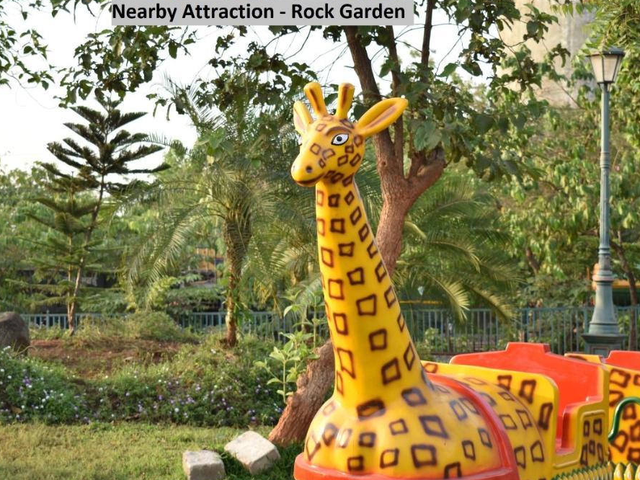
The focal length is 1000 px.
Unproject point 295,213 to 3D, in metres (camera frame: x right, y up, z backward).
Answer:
(-0.31, 0.34, -12.89)

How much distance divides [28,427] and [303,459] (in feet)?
23.0

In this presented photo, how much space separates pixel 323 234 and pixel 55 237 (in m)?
19.3

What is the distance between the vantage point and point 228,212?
43.8ft

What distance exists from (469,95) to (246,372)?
4.82m

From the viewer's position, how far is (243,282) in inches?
532

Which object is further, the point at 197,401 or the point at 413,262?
the point at 413,262

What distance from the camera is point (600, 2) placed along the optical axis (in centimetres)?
1277

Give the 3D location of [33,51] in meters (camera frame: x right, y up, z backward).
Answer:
(-2.72, 1.79, -9.35)

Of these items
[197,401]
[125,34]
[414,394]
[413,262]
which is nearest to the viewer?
[414,394]

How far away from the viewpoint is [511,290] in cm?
1648

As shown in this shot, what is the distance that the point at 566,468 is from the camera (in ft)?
14.0

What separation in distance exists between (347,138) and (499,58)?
170 inches

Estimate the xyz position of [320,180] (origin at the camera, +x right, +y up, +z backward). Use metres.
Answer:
(0.00, 0.23, -3.80)

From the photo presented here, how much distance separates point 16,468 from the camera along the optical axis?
8.38m

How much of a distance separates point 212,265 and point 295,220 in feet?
57.4

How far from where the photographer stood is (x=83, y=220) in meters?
22.2

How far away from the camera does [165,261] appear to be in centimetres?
1394

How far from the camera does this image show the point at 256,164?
29.7ft

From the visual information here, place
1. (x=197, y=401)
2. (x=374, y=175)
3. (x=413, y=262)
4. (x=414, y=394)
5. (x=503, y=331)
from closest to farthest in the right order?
(x=414, y=394) < (x=197, y=401) < (x=374, y=175) < (x=413, y=262) < (x=503, y=331)

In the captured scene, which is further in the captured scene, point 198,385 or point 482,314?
point 482,314

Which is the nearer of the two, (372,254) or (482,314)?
(372,254)

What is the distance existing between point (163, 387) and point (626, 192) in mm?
9591
